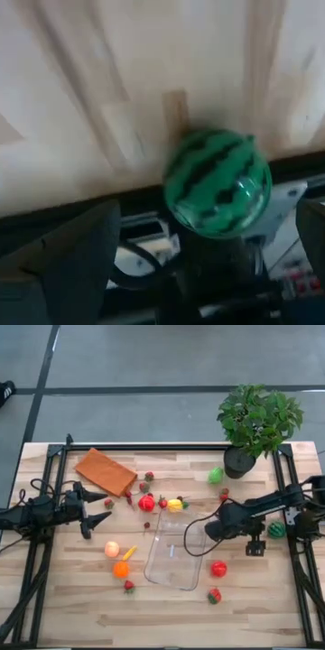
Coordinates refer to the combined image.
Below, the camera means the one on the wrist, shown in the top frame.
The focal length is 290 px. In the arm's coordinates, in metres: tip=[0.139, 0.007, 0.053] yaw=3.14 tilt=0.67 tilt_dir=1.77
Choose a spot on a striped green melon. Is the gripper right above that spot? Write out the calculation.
Striped green melon: pixel (217, 183)
Going straight down, the gripper lands at: (188, 85)
Gap right in the picture: about 0.007 m
Gap up in the picture: about -0.025 m
Picture right, in the arm's axes = (cos(yaw), sin(yaw)) = (cos(3.14), sin(3.14)) = (-1.000, 0.002)
Picture up, in the arm's axes = (-sin(yaw), cos(yaw)) = (-0.002, -1.000)
Move = gap right * picture right + gap up * picture up = 0.007 * (-1.000, 0.002) + (-0.025) * (-0.002, -1.000) = (-0.007, 0.025) m
New position = tip + move = (0.139, 0.007) + (-0.007, 0.025) = (0.132, 0.032) m
Distance to move = sqrt((-0.007)^2 + 0.025^2) = 0.026 m
Lined up (within 0.02 m)? 0.026 >= 0.02, so no
